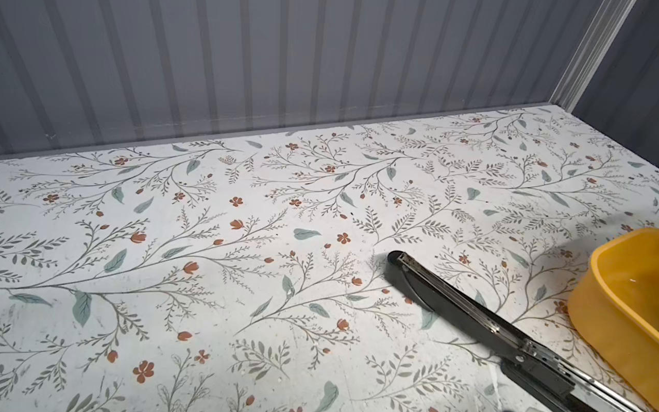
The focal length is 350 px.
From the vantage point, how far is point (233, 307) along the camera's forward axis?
1.064ft

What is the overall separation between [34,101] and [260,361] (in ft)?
1.50

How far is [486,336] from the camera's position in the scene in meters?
0.31

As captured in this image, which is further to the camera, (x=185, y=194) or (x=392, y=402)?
(x=185, y=194)

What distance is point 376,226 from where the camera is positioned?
43.1 cm

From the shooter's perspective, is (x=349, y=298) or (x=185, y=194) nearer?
(x=349, y=298)

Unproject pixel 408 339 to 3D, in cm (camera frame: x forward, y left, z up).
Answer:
(32.2, -7.4, -11.8)

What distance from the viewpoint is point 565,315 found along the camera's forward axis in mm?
365

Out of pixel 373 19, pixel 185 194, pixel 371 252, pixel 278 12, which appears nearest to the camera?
pixel 371 252

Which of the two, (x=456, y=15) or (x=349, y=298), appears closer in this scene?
(x=349, y=298)

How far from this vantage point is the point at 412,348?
316mm

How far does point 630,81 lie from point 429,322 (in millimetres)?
693

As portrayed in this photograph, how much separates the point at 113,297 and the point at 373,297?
0.825 feet

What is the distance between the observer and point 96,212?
1.293 ft

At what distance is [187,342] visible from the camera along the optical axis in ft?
0.96

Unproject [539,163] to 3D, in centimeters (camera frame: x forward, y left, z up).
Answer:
(58.8, -34.4, 6.3)

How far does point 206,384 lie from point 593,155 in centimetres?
69.9

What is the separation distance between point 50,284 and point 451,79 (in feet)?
2.26

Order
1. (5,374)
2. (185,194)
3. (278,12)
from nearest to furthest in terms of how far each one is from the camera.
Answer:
(5,374)
(185,194)
(278,12)

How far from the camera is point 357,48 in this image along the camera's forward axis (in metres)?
0.59

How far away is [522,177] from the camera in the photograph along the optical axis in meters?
0.55

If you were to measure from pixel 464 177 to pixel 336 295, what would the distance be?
0.29 m

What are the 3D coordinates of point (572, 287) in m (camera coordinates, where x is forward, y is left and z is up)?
(0.395, -0.274, -0.087)
